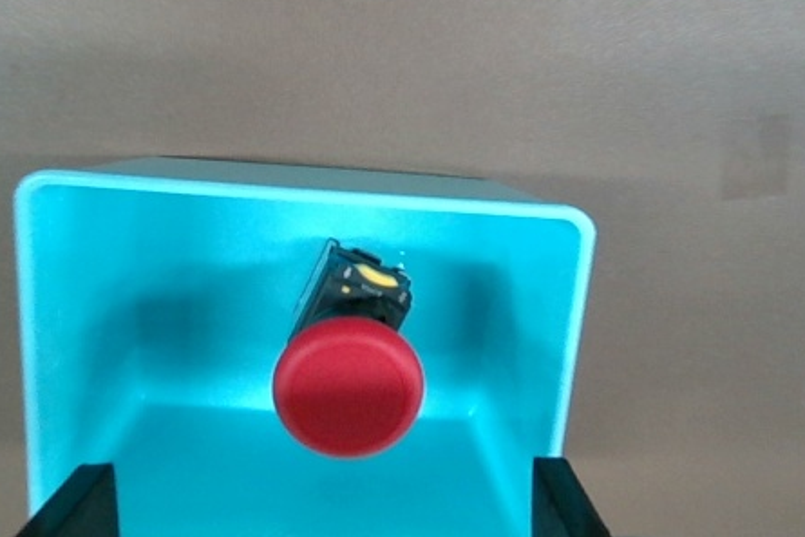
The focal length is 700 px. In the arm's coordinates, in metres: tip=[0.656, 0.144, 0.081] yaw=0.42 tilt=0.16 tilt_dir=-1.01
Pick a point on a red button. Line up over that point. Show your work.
Red button: at (350, 389)
Spot straight below the gripper: (331, 441)
Error right in the image ~ 0.005 m
Error up in the image ~ 0.014 m
Image right, in the arm's axes = (cos(yaw), sin(yaw)) = (cos(0.42), sin(0.42)) = (0.913, 0.408)
Image up, in the arm's axes = (-sin(yaw), cos(yaw)) = (-0.408, 0.913)
Move = error right * image right + error up * image up = 0.005 * (0.913, 0.408) + 0.014 * (-0.408, 0.913) = (-0.001, 0.015) m
Goal = tip + move = (0.656, 0.144) + (-0.001, 0.015) = (0.655, 0.159) m
Distance to move = sqrt((-0.001)**2 + 0.015**2) = 0.015 m
Lined up before moving (within 0.02 m)? 0.015 < 0.02, so yes
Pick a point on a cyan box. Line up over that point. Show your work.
Cyan box: at (78, 315)
Spot straight below the gripper: (331, 441)
Error right in the image ~ -0.074 m
Error up in the image ~ 0.023 m
Image right, in the arm's axes = (cos(yaw), sin(yaw)) = (cos(0.42), sin(0.42)) = (0.913, 0.408)
Image up, in the arm's axes = (-sin(yaw), cos(yaw)) = (-0.408, 0.913)
Move = error right * image right + error up * image up = -0.074 * (0.913, 0.408) + 0.023 * (-0.408, 0.913) = (-0.077, -0.009) m
Goal = tip + move = (0.656, 0.144) + (-0.077, -0.009) = (0.579, 0.135) m
Distance to move = sqrt((-0.077)**2 + (-0.009)**2) = 0.078 m
Lined up before moving (within 0.02 m)? 0.078 >= 0.02, so no
